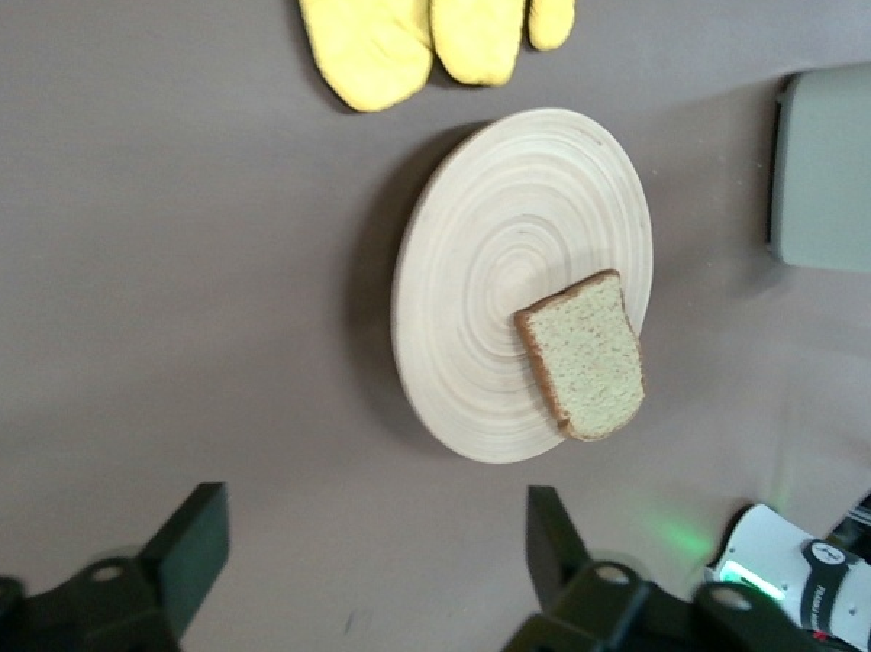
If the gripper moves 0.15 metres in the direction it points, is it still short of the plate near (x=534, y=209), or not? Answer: yep
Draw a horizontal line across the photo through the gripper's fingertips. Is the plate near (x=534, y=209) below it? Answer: nope
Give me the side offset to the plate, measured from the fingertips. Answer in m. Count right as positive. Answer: 0.114
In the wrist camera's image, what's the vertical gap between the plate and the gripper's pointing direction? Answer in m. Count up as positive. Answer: 0.120
